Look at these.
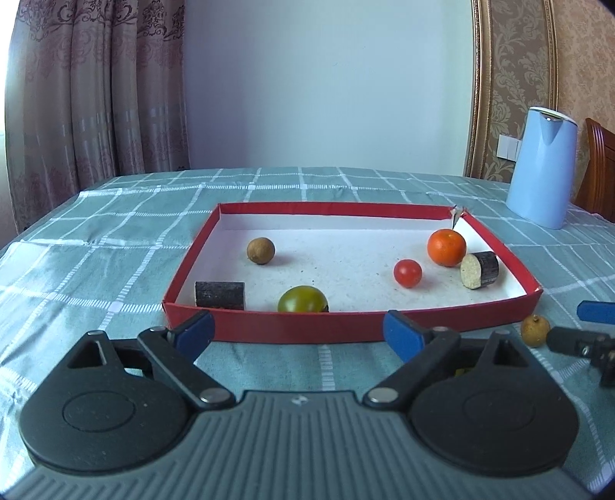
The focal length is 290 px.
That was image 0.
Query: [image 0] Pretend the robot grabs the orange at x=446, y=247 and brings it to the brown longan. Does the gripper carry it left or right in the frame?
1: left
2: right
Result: 1
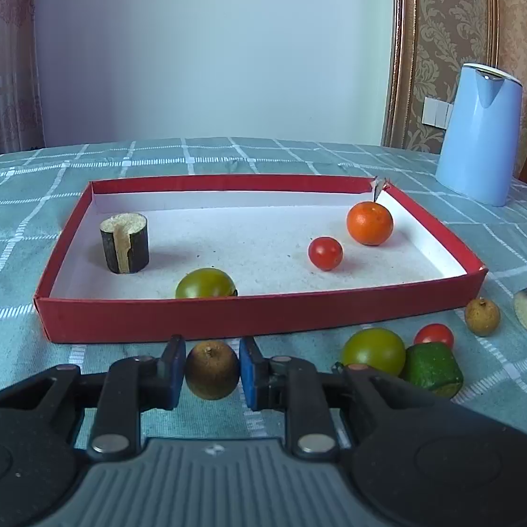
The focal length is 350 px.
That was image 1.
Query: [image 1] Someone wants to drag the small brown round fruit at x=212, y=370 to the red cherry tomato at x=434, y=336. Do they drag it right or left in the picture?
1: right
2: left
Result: 1
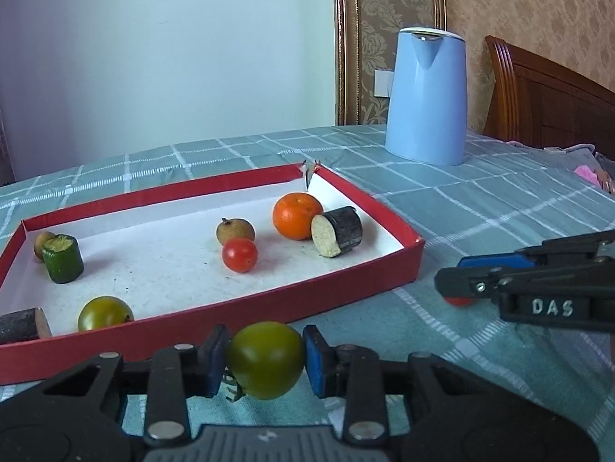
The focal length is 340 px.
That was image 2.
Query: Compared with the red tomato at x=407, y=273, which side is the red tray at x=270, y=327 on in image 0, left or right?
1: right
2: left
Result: 2
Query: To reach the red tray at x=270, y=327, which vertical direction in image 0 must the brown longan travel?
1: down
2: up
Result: 1
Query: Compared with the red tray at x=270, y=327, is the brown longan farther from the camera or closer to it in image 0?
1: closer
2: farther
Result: 2
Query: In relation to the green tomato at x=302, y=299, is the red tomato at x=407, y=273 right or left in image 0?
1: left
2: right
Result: 2
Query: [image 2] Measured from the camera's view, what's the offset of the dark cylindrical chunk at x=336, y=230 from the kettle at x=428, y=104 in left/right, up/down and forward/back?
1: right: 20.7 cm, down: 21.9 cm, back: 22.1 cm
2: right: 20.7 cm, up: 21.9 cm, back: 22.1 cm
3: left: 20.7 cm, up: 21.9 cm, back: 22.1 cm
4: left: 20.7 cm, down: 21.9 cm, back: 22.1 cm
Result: 4
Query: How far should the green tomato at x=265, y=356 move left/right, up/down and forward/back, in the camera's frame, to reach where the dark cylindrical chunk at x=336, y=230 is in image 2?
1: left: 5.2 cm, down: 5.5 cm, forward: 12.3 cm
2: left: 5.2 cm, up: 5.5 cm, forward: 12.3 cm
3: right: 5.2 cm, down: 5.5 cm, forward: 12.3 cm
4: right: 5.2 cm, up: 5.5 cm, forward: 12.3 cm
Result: 4
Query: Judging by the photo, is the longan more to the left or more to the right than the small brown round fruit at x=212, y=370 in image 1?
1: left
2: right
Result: 2
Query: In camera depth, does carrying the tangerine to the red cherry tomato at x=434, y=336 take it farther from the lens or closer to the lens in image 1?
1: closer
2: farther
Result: 1
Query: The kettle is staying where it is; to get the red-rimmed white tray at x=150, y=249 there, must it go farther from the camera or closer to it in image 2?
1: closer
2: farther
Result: 2
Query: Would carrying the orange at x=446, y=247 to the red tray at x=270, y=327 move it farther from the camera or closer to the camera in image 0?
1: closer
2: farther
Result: 1
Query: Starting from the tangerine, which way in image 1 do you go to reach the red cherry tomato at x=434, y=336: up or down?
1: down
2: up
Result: 1
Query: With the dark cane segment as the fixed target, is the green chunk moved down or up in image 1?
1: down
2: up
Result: 2
